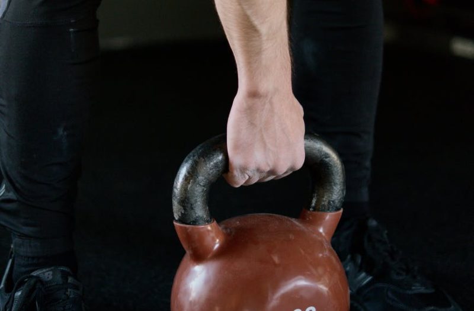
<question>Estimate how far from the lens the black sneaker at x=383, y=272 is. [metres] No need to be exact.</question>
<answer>about 1.36 m</answer>
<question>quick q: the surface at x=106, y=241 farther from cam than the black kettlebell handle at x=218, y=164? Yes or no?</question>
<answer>yes</answer>
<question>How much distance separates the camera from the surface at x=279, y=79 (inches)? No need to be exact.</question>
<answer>about 44 in</answer>
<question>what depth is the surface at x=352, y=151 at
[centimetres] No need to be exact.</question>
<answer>about 142 cm</answer>
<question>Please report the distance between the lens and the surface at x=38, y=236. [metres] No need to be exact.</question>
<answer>about 1.28 m</answer>
